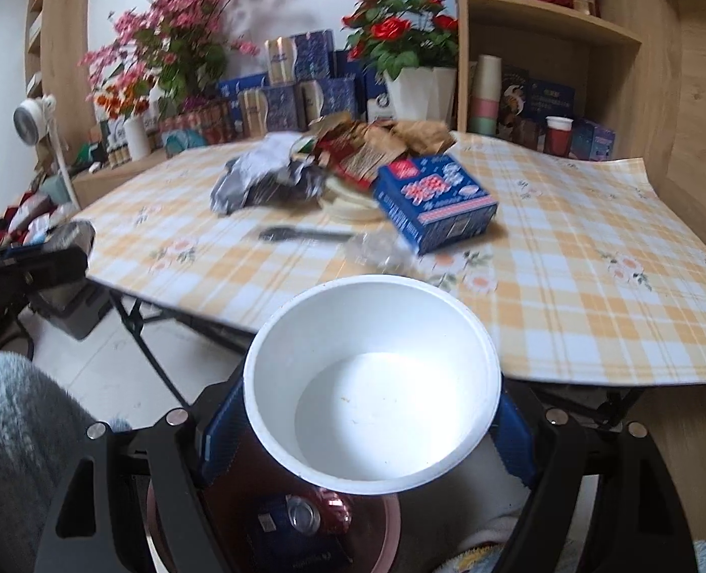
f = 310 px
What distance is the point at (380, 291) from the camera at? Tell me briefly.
0.129 m.

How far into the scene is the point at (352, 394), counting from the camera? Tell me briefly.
Looks like 0.125 m.

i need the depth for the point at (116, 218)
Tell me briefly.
Maybe 0.400 m.

